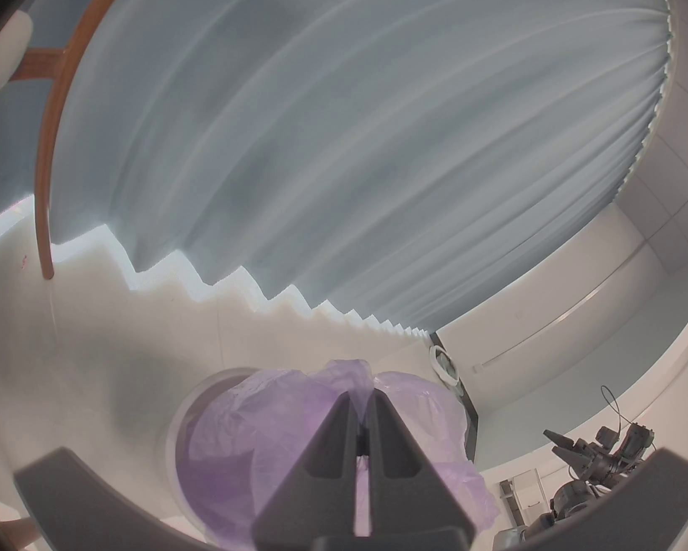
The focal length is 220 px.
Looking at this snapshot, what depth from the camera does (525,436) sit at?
924mm

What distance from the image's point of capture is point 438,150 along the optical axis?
428 mm

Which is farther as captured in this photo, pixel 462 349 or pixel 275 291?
pixel 462 349

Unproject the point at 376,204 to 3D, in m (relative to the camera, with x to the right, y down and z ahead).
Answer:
(0.076, -0.168, 0.495)

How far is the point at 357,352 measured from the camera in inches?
36.63

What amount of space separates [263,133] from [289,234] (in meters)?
0.27

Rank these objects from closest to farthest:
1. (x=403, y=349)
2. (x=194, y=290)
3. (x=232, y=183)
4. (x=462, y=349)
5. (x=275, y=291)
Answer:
(x=232, y=183) < (x=194, y=290) < (x=275, y=291) < (x=403, y=349) < (x=462, y=349)

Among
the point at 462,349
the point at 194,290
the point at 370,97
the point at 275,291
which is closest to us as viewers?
the point at 370,97

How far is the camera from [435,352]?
1.87m

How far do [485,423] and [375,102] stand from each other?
2378mm

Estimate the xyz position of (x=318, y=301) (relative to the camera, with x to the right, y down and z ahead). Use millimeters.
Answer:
(-93, 96, 796)

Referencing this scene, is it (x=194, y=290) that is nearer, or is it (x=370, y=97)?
(x=370, y=97)

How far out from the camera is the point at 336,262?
0.73m

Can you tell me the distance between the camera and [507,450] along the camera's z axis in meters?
0.91

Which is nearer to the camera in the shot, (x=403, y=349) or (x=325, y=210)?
(x=325, y=210)

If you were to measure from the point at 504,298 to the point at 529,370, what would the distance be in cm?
78.0

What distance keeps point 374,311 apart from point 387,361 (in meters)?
0.28

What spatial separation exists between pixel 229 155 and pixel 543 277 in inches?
102.94

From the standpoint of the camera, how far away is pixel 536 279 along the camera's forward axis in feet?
5.67

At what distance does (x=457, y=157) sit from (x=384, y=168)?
17.4 centimetres

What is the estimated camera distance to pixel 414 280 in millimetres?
970

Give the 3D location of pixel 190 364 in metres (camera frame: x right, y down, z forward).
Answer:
(-0.331, 0.185, 0.389)

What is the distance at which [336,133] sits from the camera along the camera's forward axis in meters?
0.32
